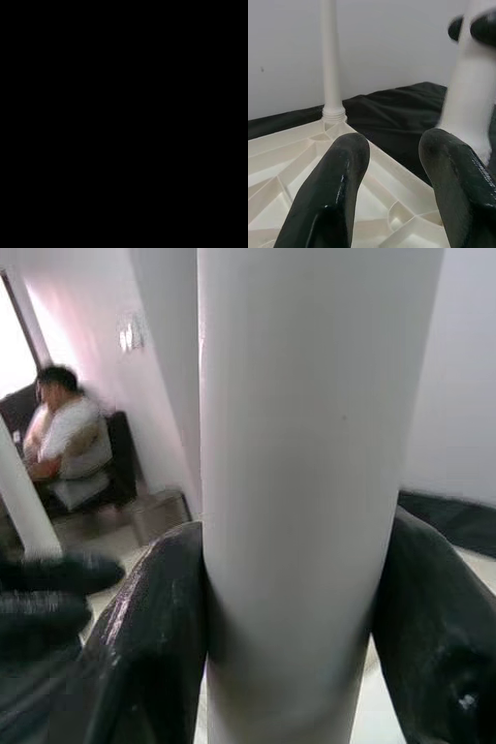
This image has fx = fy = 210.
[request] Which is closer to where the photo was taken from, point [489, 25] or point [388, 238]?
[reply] point [489, 25]
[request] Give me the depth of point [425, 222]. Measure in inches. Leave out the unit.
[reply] 10.0
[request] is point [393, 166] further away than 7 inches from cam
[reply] yes
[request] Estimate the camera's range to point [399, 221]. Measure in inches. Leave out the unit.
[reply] 10.5
